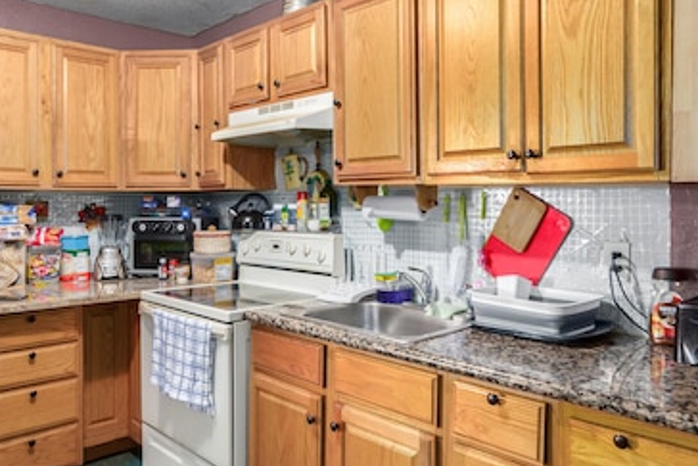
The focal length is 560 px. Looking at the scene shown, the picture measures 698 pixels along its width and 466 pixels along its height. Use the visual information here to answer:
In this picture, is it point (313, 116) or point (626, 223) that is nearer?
point (626, 223)

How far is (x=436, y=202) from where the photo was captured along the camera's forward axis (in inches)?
92.5

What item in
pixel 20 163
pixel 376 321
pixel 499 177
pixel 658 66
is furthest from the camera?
pixel 20 163

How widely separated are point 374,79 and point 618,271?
110 cm

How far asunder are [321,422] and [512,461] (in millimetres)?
691

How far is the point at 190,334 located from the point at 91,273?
1245mm

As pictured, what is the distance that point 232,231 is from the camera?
3169mm

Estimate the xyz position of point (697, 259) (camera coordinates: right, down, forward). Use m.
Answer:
(1.03, 0.08, 1.74)

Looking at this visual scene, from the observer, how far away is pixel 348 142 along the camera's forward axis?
7.46 feet

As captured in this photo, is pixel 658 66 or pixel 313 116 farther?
pixel 313 116

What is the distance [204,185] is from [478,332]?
187 centimetres

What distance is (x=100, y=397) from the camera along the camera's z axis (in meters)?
2.80

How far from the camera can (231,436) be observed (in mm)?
2140

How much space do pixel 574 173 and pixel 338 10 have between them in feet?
3.94

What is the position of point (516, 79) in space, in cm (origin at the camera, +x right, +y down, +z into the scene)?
(52, -48, 176)

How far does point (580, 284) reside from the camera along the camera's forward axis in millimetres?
1978

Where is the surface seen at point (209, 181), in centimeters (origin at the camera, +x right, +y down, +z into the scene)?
(-79, -29, 307)

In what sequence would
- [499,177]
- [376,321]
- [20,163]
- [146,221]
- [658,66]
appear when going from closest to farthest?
1. [658,66]
2. [499,177]
3. [376,321]
4. [20,163]
5. [146,221]

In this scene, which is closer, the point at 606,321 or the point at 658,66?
the point at 658,66

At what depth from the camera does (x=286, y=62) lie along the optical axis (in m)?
2.52

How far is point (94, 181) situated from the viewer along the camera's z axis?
293 cm

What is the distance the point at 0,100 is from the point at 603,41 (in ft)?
8.57

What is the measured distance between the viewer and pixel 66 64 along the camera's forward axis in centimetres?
279
